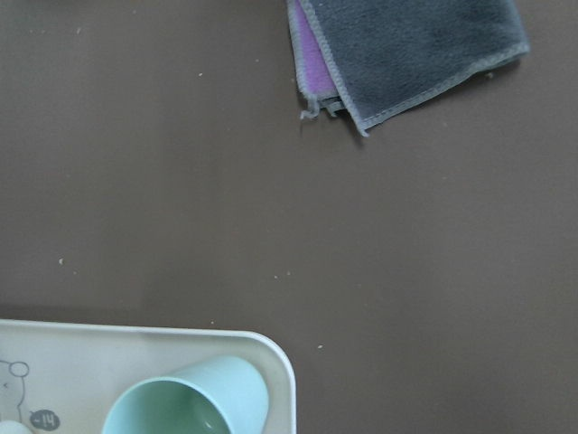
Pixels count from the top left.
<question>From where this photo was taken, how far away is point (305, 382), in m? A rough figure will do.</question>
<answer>approx. 0.28 m</answer>
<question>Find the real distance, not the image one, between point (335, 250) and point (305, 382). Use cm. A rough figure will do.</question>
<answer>approx. 9 cm</answer>
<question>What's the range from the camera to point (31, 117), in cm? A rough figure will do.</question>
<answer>approx. 33 cm</answer>
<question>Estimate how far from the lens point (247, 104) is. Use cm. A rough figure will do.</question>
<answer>approx. 29 cm</answer>
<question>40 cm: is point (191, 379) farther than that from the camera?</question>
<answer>nope</answer>
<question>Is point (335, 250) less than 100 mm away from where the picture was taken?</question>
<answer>nope</answer>
